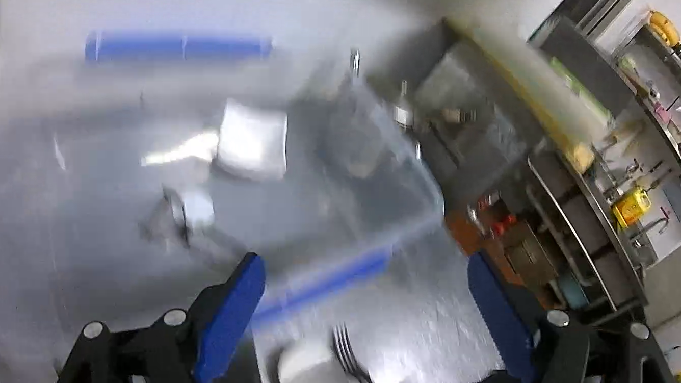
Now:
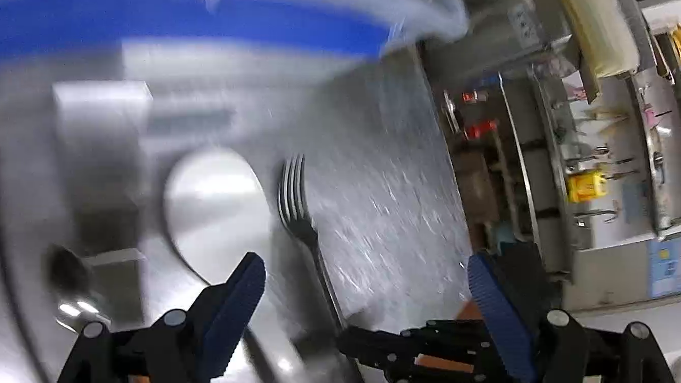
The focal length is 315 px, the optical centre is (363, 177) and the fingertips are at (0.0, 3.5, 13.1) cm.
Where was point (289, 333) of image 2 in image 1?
out of view
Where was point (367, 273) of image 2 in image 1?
out of view
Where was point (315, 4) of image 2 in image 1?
[337, 277]
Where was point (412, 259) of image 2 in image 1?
[458, 364]
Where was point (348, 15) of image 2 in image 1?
[358, 267]
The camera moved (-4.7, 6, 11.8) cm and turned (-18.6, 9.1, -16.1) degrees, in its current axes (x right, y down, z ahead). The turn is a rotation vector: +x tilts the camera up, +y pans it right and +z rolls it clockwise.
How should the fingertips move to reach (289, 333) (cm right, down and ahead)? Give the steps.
In image 1: out of view, so can't triangulate
Depth by eye ≈ 21.1 cm
Right of the camera ≈ -5.5 cm
Down from the camera ≈ 11.7 cm
Offset = (right, down, depth) - fingertips = (-5.5, 11.7, 21.1) - (0.0, 3.5, 13.1) = (-5.5, 8.2, 8.0) cm
If I closed now, would that point be between the fingertips? no
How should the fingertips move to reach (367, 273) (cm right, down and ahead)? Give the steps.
In image 1: out of view, so can't triangulate
Depth by eye ≈ 28.5 cm
Right of the camera ≈ 0.4 cm
Down from the camera ≈ 9.0 cm
Offset = (right, down, depth) - fingertips = (0.4, 9.0, 28.5) - (0.0, 3.5, 13.1) = (0.4, 5.5, 15.4) cm
If I closed now, would that point be between the fingertips? no
